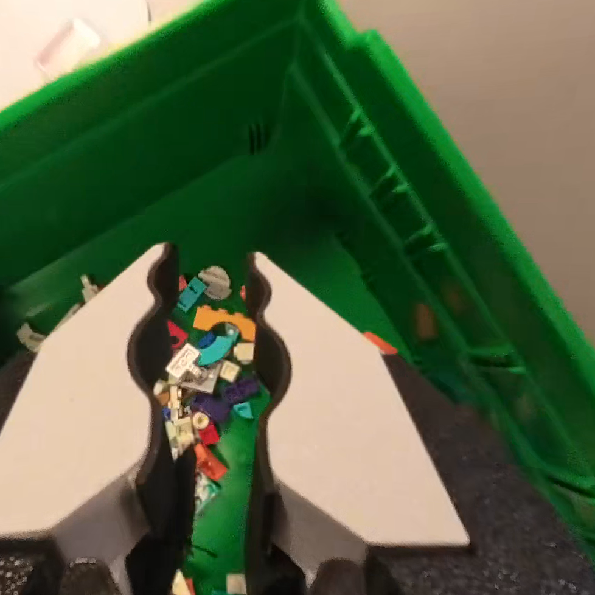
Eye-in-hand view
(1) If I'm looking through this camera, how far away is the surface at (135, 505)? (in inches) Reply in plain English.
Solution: The distance from the camera to the surface at (135, 505) is 2.6 inches.
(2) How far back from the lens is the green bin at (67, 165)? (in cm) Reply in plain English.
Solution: The camera is separated from the green bin at (67, 165) by 17.3 centimeters.
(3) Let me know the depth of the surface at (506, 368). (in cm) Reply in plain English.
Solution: Looking through the camera, the surface at (506, 368) is about 17.7 centimeters away.
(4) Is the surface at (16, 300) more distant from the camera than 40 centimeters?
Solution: no
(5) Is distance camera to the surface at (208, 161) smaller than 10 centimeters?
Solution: no
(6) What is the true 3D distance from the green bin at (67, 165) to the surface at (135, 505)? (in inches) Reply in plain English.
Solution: The green bin at (67, 165) and the surface at (135, 505) sit about 5.8 inches from each other.
